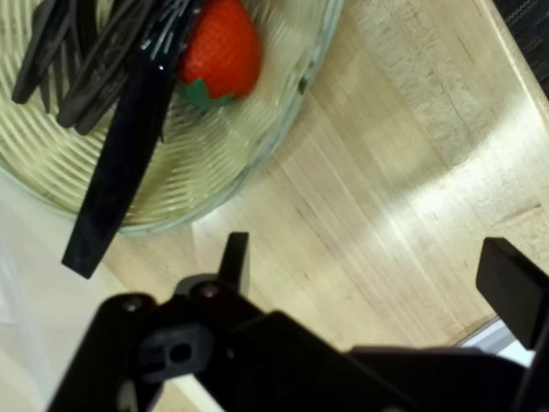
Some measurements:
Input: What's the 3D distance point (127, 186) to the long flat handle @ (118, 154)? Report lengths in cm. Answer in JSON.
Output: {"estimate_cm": 1.5}
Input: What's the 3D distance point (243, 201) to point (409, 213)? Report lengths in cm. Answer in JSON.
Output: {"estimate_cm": 9.3}
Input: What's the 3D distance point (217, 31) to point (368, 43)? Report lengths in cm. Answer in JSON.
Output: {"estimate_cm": 7.1}
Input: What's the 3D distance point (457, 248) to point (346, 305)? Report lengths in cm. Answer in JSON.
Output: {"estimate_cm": 7.3}
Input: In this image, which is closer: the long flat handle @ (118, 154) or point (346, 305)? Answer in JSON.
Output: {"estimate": "long flat handle @ (118, 154)"}
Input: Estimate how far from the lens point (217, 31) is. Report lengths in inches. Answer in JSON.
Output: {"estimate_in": 6.8}
